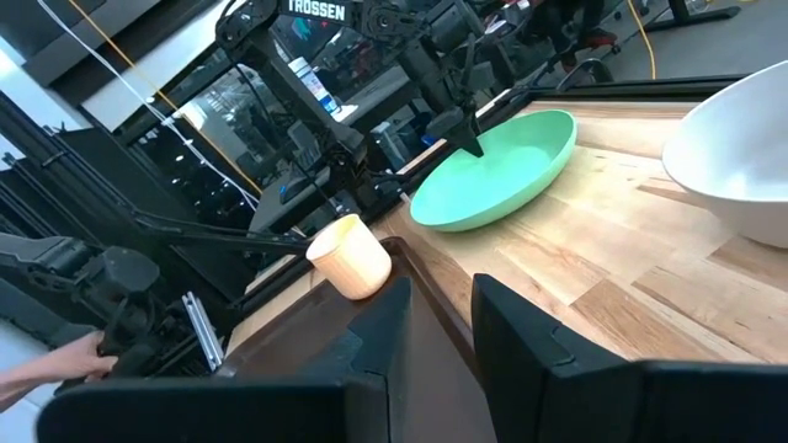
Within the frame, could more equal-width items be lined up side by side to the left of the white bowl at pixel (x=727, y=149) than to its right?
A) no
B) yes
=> B
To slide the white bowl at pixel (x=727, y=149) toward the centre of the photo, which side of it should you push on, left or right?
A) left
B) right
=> B
